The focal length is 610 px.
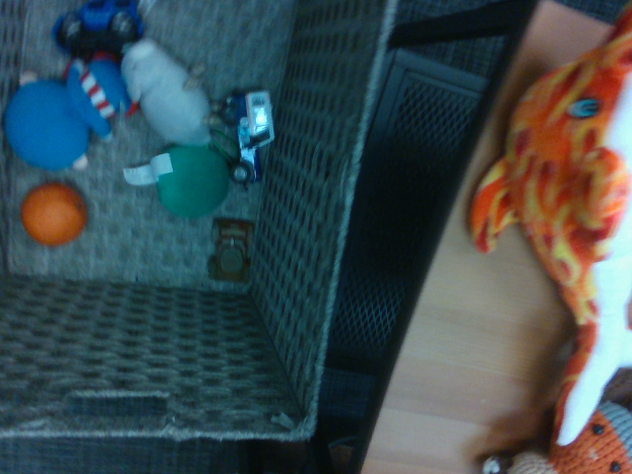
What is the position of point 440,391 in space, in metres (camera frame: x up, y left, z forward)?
(-0.126, -0.101, 0.503)

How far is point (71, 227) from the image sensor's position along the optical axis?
516 millimetres

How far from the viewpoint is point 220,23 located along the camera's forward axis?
1.669 feet

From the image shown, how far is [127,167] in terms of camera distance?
52.6cm

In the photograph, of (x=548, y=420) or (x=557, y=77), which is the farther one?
(x=548, y=420)

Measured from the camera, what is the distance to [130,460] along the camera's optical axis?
1.063m

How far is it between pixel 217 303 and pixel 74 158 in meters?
0.169

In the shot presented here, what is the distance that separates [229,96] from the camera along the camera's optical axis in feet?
1.719

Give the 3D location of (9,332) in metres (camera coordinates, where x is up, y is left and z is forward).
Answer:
(-0.068, 0.219, 0.444)

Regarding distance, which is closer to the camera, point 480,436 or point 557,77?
point 557,77

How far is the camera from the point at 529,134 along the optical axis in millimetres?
421

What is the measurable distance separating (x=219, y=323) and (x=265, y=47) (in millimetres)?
235

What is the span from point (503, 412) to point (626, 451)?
97mm

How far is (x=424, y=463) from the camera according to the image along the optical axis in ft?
1.710

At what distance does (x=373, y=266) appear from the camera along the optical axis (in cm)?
97.2

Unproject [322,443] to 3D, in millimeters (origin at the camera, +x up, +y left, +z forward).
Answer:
(-337, -11, 1009)

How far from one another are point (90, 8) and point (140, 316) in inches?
9.51

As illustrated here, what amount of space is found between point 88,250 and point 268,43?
0.778 ft

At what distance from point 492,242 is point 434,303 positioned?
6.4cm

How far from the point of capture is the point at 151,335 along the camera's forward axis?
474 millimetres
